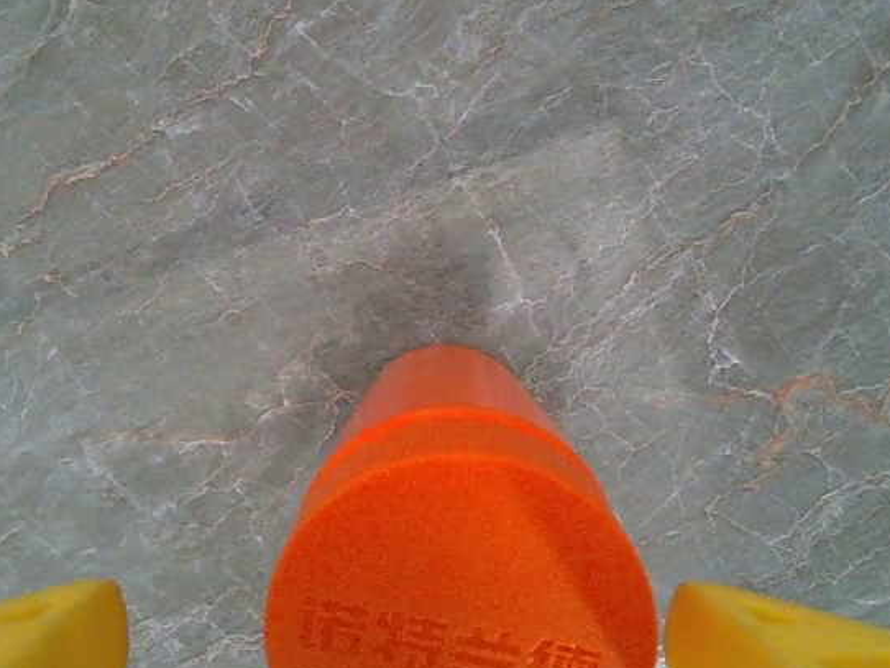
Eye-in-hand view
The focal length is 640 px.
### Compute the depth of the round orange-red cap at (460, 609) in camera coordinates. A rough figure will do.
9 centimeters

